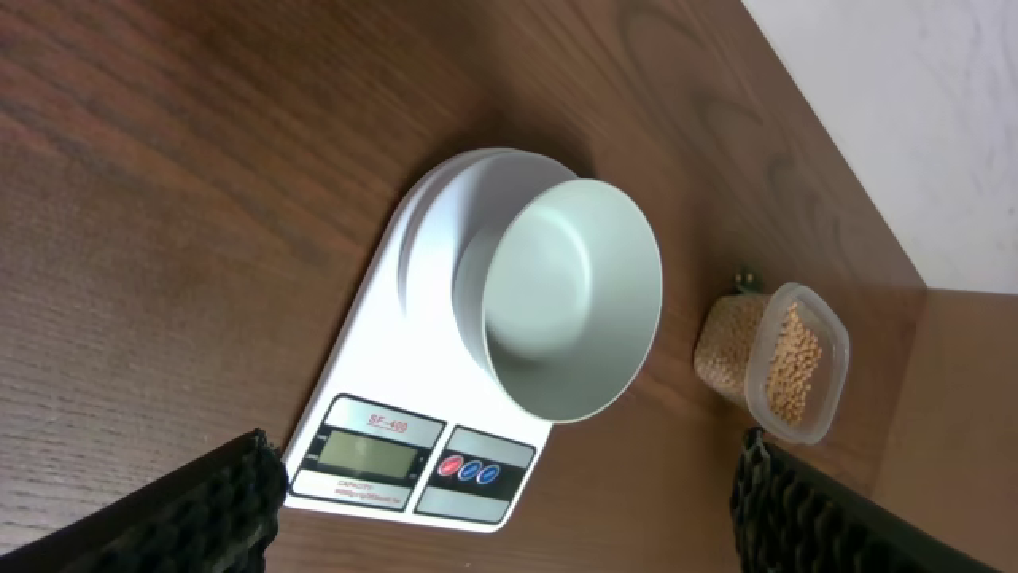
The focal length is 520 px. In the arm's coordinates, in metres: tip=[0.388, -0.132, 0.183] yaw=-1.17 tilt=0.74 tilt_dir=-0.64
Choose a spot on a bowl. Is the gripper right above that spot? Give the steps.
Bowl: pixel (567, 303)
Going straight down, the gripper lands at: (260, 323)
Gap right in the image ≈ 0.158 m
Gap up in the image ≈ 0.003 m
Image right, in the arm's axes = (cos(yaw), sin(yaw)) = (cos(-1.17), sin(-1.17)) = (0.390, -0.921)
Image up, in the arm's axes = (-sin(yaw), cos(yaw)) = (0.921, 0.390)
Move = gap right × image right + gap up × image up = 0.158 × (0.390, -0.921) + 0.003 × (0.921, 0.390) = (0.064, -0.144) m
Target = tip + move = (0.388, -0.132) + (0.064, -0.144) = (0.452, -0.276) m
Length of the move = √(0.064² + (-0.144)²) = 0.158 m
Lined up (within 0.02 m)? 0.158 ≥ 0.02, so no
